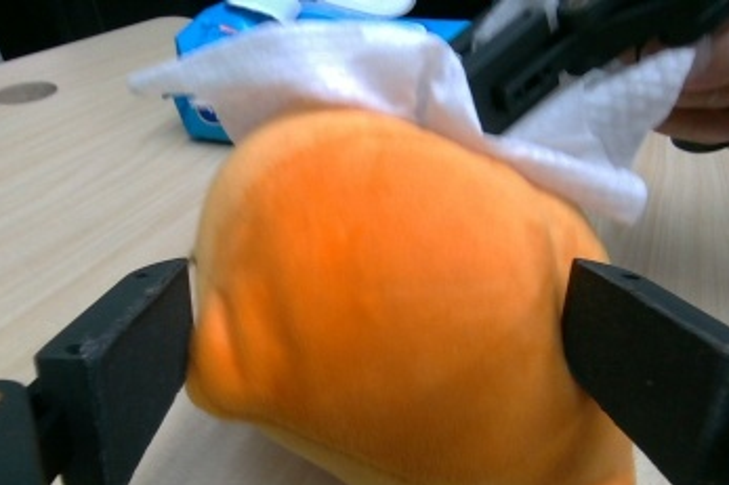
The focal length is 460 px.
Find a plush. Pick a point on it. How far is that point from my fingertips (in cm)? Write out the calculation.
Where the fingertips would meet: at (374, 282), depth ≈ 11.4 cm
Plush: at (387, 250), depth ≈ 9.5 cm
Ahead = object depth - fingertip depth = 9.5 - 11.4 = -1.9 cm
Right of the fingertips ≈ 0.1 cm
Down from the fingertips ≈ -0.8 cm
Straight-line distance = √(ahead² + right² + down²) = √((-1.9)² + 0.1² + (-0.8)²) = 2.1 cm
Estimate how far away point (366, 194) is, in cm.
9.9
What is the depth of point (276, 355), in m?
0.098
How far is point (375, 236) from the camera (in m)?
0.096
